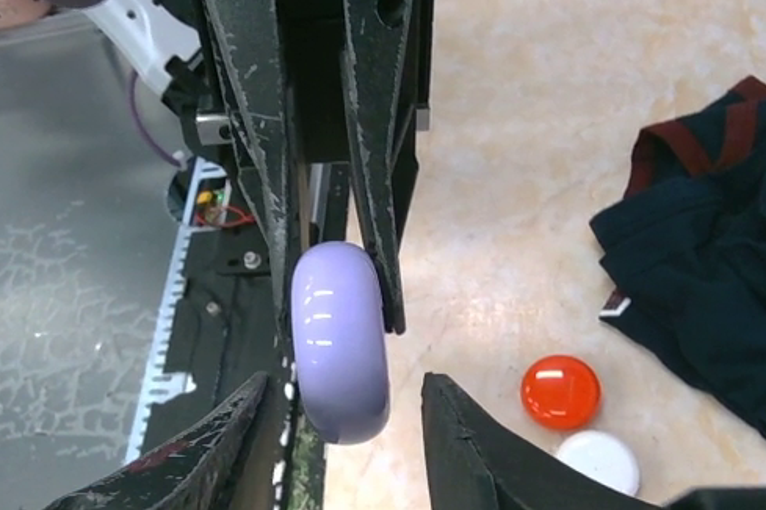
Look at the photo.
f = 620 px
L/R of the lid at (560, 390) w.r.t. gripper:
Right.
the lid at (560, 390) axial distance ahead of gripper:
12.3 centimeters.
